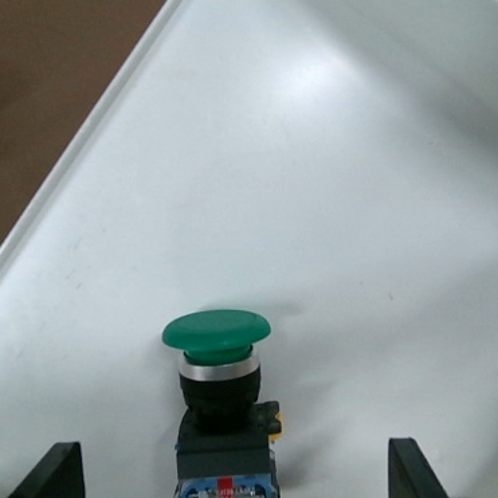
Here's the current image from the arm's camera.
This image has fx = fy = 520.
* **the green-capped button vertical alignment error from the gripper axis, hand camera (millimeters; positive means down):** -34
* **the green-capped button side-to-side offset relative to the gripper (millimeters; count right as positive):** -7
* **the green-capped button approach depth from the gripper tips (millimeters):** 8
